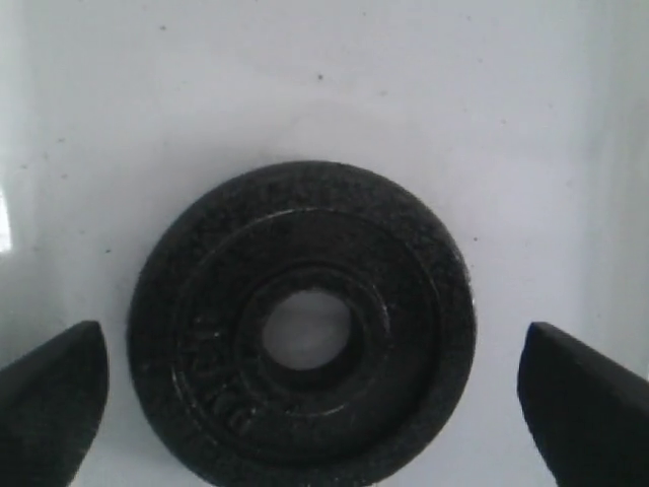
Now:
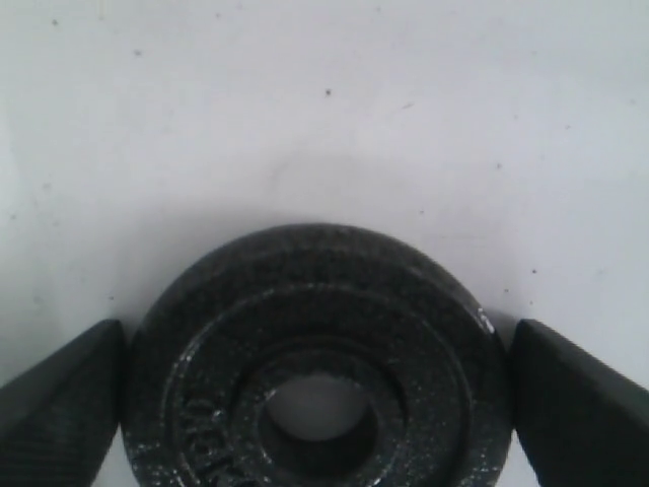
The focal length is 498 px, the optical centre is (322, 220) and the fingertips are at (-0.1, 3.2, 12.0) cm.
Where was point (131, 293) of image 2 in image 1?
[130, 241]
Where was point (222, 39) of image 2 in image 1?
[236, 25]
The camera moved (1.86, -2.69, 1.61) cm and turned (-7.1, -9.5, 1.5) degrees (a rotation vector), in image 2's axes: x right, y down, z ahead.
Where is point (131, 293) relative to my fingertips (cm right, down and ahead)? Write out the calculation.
Match in image 1: (130, 241)
Lens distortion: small
Without the rotation = (130, 241) rotated by (7.1, 9.5, -1.5) degrees = (220, 183)
Disparity in y = 183 - 293 = -110 px
Pixels from centre = 183 - 220 = -37 px
Depth = (focal length * move down - pixels from centre * move ahead) / disparity = (498 * (-2.69) - (-37) * 1.61) / (-110) = (-1339.62 - (-59.57)) / (-110) = -1280.05 / (-110) = 11.6 cm
Right of the camera = (x - centre x) * depth / focal length = (131 - 322) * 11.6 / 498 = -4.4 cm
Down from the camera = (y - centre y) * depth / focal length = (293 - 220) * 11.6 / 498 = 1.7 cm
From the fingertips = (right, down, depth) - fingertips = (-4.4, 1.7, 11.6) - (-0.1, 3.2, 12.0) = (-4.3, -1.5, -0.4) cm
If I closed now, would that point be between the fingertips? maybe
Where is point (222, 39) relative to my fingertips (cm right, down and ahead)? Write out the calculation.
Match in image 1: (236, 25)
Lens distortion: small
Without the rotation = (236, 25) rotated by (7.1, 9.5, -1.5) degrees = (311, -45)
Disparity in x = 311 - 222 = 89 px
Pixels from centre = 311 - 322 = -11 px
Depth = (focal length * move right - pixels from centre * move ahead) / disparity = (498 * 1.86 - (-11) * 1.61) / 89 = (926.28 - (-17.71)) / 89 = 943.99 / 89 = 10.6 cm
Right of the camera = (x - centre x) * depth / focal length = (222 - 322) * 10.6 / 498 = -2.1 cm
Down from the camera = (y - centre y) * depth / focal length = (39 - 220) * 10.6 / 498 = -3.9 cm
From the fingertips = (right, down, depth) - fingertips = (-2.1, -3.9, 10.6) - (-0.1, 3.2, 12.0) = (-2.0, -7.1, -1.4) cm
If I closed now, would that point be between the fingertips? no
